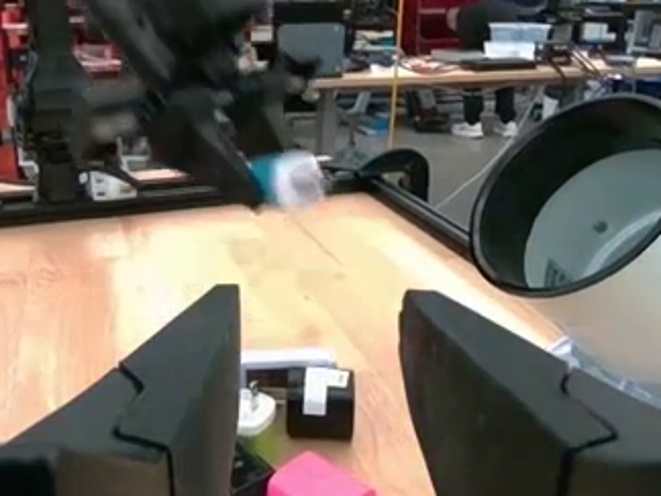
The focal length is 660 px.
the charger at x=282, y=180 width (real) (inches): 1.6
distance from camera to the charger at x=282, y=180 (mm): 380
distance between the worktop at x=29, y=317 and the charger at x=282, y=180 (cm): 26.1
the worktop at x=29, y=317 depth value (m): 0.520
